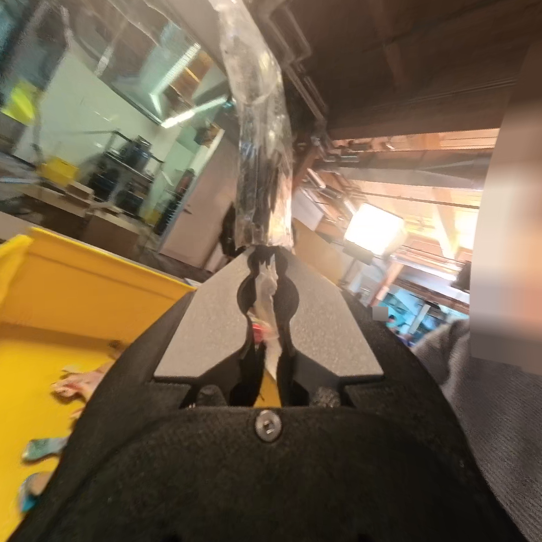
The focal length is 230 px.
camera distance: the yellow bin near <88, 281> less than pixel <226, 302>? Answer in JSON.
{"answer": false}

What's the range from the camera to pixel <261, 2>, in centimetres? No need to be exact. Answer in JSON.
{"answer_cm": 206}

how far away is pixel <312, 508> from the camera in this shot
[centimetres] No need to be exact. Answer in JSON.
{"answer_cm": 4}

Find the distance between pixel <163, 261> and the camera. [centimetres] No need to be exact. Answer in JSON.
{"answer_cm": 369}

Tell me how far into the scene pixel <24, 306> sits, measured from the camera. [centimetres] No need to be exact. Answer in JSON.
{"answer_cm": 24}

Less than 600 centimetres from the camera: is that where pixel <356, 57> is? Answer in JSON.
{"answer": true}

